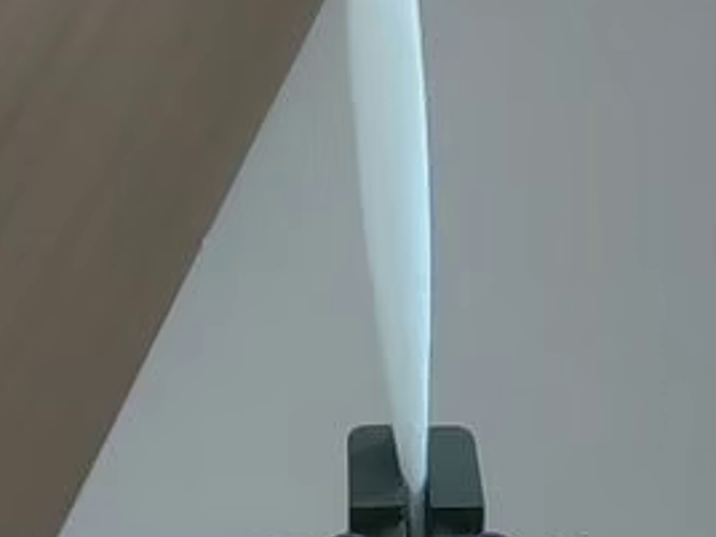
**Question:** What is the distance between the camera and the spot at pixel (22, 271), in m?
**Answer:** roughly 0.565 meters

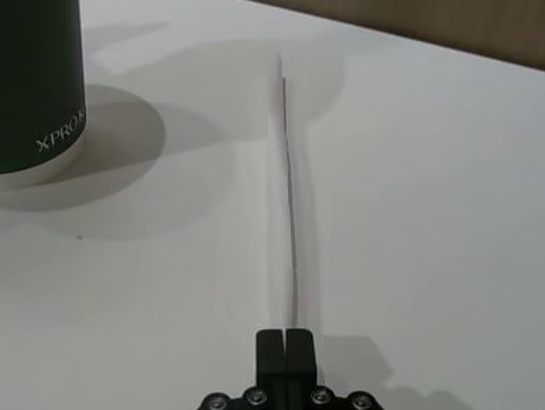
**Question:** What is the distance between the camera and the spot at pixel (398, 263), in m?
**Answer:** roughly 0.220 meters

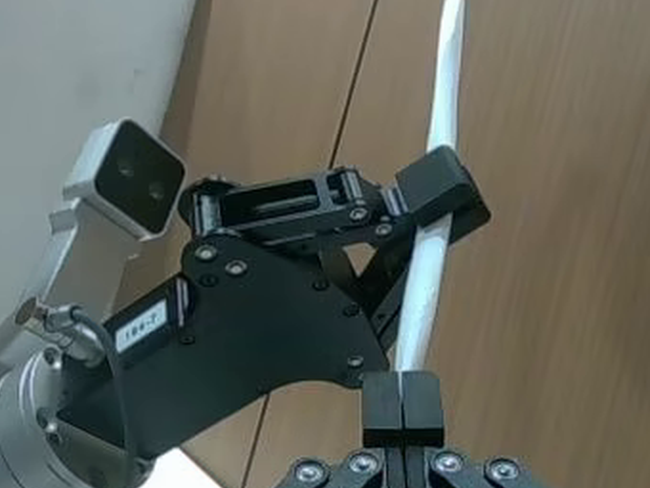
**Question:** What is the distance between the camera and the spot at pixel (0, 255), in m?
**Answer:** roughly 0.960 meters

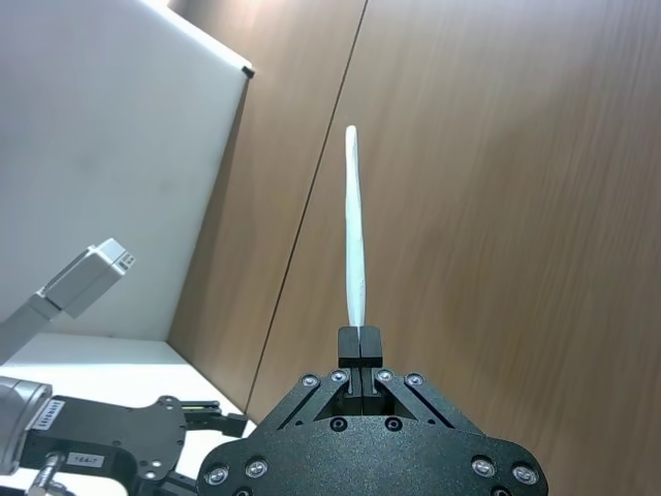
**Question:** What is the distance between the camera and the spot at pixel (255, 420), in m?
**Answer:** roughly 0.756 meters

